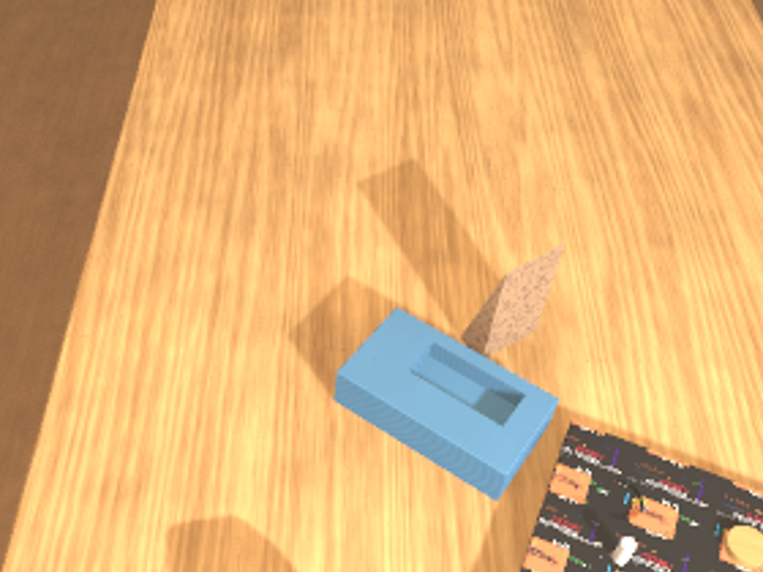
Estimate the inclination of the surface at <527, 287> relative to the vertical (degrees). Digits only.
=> 0
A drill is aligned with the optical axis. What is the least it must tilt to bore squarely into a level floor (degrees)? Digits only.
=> 43
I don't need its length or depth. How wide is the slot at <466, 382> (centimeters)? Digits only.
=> 3
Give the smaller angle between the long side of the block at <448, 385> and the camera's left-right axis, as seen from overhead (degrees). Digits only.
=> 34
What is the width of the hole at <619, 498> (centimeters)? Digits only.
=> 3
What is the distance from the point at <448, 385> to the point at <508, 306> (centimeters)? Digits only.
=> 6
